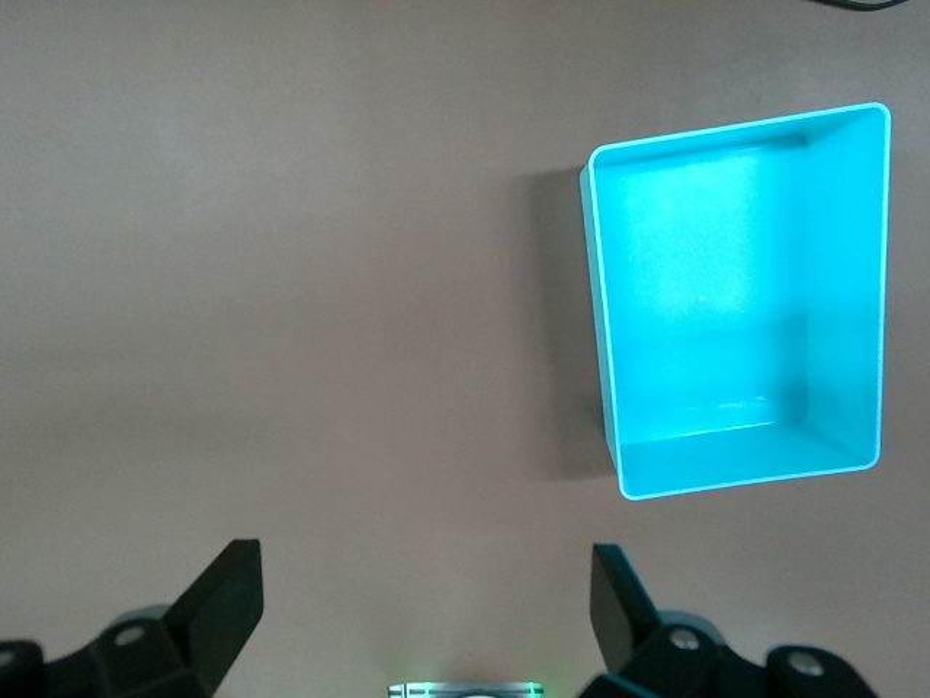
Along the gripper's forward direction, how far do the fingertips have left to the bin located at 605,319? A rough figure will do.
Still 34 cm.
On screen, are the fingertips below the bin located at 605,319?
Yes.
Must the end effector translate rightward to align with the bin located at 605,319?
Yes.
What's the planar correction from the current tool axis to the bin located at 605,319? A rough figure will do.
Go 14 cm to the right and 5 cm up.
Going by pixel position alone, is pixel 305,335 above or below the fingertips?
Pixel 305,335 appears above the fingertips in the image.
